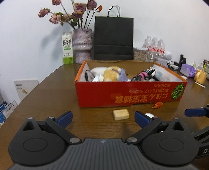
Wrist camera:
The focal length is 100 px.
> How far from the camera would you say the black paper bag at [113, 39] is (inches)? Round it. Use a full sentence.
Seen from the camera, the black paper bag at [113, 39] lies at a depth of 22 in.
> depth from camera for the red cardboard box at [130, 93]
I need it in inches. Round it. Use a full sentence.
Along the camera's viewing axis, the red cardboard box at [130, 93] is 9 in out.
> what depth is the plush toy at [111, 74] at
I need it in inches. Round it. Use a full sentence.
From the lens, the plush toy at [111, 74] is about 12 in away.
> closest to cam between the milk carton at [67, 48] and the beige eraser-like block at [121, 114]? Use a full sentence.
The milk carton at [67, 48] and the beige eraser-like block at [121, 114] differ in depth, and the closer of them is the beige eraser-like block.
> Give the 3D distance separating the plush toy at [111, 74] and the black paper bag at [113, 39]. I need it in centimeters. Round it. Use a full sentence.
The plush toy at [111, 74] and the black paper bag at [113, 39] sit about 38 cm from each other.
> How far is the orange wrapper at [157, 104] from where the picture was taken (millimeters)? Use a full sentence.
From the viewpoint of this photo, the orange wrapper at [157, 104] is 224 mm away.
